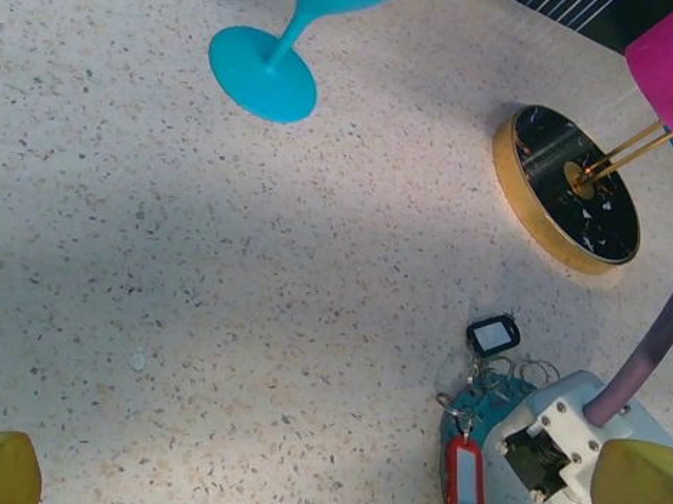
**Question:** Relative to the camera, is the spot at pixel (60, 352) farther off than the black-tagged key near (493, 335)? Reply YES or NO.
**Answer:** NO

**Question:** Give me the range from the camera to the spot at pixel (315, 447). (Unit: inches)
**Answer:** 10.2 in

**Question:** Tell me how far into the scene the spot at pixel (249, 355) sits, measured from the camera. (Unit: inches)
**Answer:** 10.2 in

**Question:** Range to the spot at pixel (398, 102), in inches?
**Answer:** 16.6 in

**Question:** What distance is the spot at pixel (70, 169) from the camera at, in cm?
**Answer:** 25.2 cm

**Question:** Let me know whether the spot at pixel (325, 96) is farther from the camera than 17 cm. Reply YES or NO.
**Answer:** YES

